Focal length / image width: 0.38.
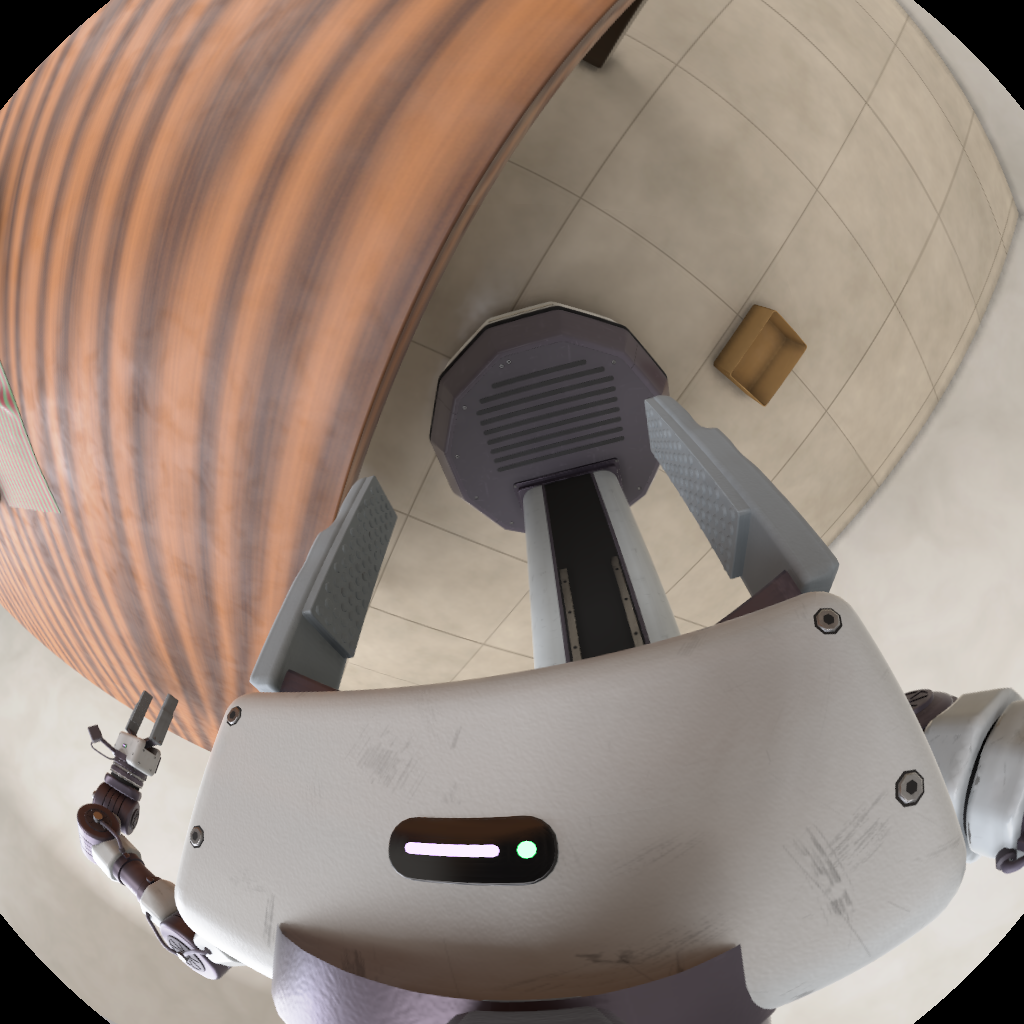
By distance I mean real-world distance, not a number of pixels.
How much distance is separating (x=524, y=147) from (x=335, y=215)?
815 millimetres

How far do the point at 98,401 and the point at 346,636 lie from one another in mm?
313

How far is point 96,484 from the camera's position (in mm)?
218

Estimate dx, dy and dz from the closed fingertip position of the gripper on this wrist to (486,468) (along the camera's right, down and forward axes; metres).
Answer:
(-0.053, -0.071, 0.663)

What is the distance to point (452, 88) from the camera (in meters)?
0.10

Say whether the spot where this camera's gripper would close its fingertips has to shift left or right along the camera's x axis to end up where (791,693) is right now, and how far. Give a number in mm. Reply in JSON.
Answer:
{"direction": "right", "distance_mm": 31}

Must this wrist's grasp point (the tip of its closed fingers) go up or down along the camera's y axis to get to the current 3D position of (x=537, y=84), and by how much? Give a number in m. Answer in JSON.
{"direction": "up", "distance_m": 0.179}

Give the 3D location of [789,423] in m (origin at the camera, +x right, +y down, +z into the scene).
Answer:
(0.878, -0.280, 1.004)

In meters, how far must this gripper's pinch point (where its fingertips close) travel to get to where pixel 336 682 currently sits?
0.10

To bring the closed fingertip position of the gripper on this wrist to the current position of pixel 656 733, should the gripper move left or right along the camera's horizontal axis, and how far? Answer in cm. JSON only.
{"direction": "right", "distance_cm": 1.6}

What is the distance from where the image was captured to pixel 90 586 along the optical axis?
306 mm

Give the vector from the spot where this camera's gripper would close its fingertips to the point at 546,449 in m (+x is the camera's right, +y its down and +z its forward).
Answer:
(0.070, -0.107, 0.638)

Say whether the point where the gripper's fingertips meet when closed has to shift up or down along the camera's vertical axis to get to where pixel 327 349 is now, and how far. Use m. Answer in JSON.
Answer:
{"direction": "up", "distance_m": 0.068}

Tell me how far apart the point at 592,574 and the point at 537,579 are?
0.288 feet

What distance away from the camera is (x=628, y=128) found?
1.832 ft

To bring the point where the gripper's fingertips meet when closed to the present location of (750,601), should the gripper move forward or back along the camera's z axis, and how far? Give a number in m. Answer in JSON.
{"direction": "back", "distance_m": 0.085}

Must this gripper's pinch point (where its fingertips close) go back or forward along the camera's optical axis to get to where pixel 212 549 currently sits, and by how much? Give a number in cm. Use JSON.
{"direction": "forward", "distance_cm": 11.8}

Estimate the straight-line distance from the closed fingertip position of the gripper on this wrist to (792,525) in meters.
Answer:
0.10

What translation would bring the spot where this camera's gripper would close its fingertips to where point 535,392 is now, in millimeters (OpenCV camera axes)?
(44, -206, 568)

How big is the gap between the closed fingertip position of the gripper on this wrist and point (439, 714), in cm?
11.0
